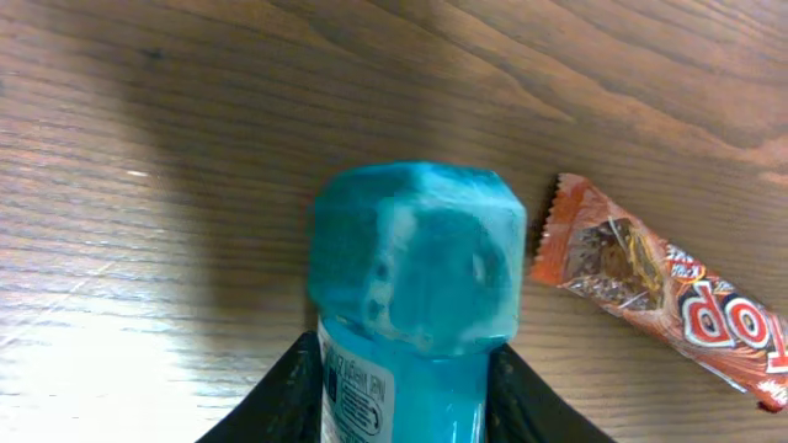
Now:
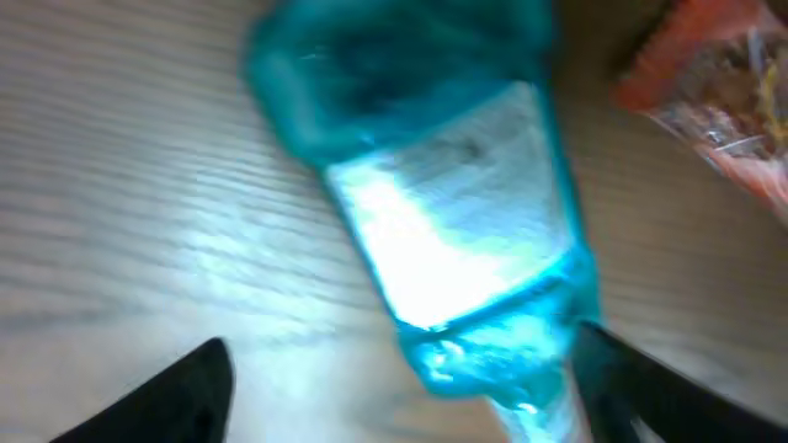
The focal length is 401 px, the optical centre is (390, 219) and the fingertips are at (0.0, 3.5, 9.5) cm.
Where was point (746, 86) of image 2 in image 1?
[622, 257]
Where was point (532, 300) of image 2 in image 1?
out of view
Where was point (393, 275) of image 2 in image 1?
out of view
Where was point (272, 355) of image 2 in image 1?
out of view
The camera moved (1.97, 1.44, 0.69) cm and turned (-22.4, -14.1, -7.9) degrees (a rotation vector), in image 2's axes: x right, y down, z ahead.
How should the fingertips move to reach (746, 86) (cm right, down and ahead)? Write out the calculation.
Match in image 1: (622, 257)
Lens distortion: small
Without the rotation = (622, 257) rotated by (22.4, 14.1, 7.9) degrees = (791, 136)
Disparity in y = 136 - 86 = 50 px
Pixels from centre = 136 - 219 = -83 px
Depth = (focal length · move down - pixels from centre · move ahead) / disparity = (401 · 1.44 - (-83) · 0.69) / 50 = (577.44 - (-57.27)) / 50 = 634.71 / 50 = 12.7 cm
Right of the camera ≈ 11.4 cm
Down from the camera ≈ -4.3 cm
Offset = (right, down, depth) - fingertips = (11.4, -4.3, 12.7) - (0.0, 3.5, 9.5) = (11.4, -7.8, 3.2) cm
Between the fingers? no
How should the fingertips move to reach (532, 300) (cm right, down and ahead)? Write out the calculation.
Match in image 1: out of view, so can't triangulate
Depth by eye ≈ 11.3 cm
Right of the camera = (x - centre x) · depth / focal length = (532 - 390) · 11.3 / 401 = 4.0 cm
Down from the camera = (y - centre y) · depth / focal length = (300 - 219) · 11.3 / 401 = 2.3 cm
Offset = (right, down, depth) - fingertips = (4.0, 2.3, 11.3) - (0.0, 3.5, 9.5) = (4.0, -1.2, 1.8) cm
Between the fingers? no
